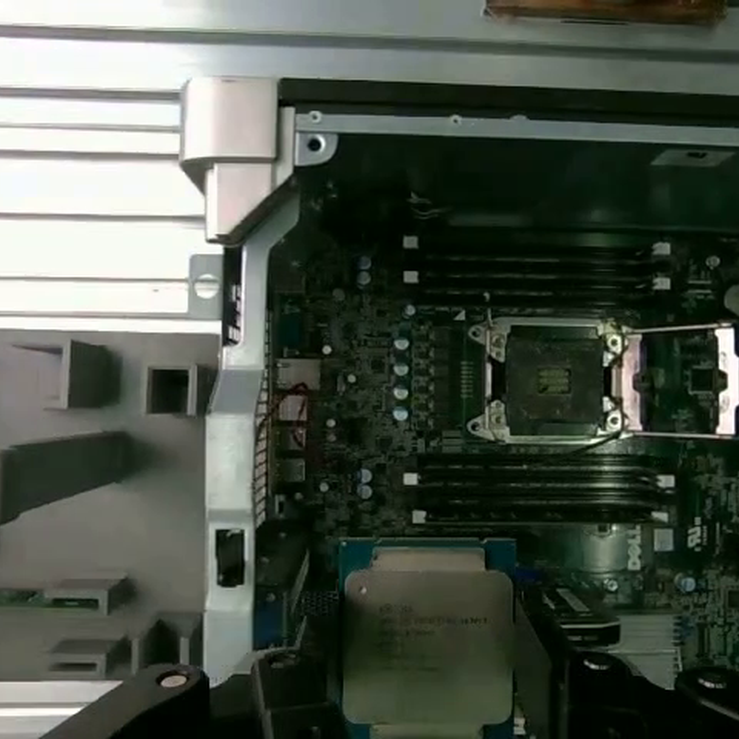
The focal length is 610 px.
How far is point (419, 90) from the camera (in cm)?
21.5
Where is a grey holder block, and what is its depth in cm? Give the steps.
Location: (88, 368)
Edge pixels: (66, 342), (70, 408)
Size in the image = √((70 − 66)² + (408 − 342)²) = 66 px
Actual size ≈ 3.6 cm
Depth = focal length × actual size ÷ size in the image = 610 × 3.6 ÷ 66 = 33.3 cm
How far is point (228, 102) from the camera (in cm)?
21.3
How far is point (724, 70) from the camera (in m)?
0.402
